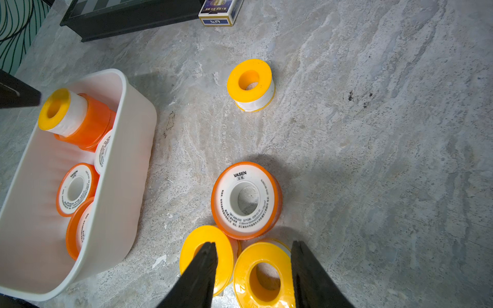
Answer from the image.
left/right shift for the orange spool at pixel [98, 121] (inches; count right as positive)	-8.3
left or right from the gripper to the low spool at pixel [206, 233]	left
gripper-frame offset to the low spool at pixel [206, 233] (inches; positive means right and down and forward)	(-1.7, 2.1, 2.1)
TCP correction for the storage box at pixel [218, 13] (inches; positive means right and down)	(-2.0, -5.8)
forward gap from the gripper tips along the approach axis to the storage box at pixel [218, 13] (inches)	10.3
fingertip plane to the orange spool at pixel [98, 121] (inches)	6.6
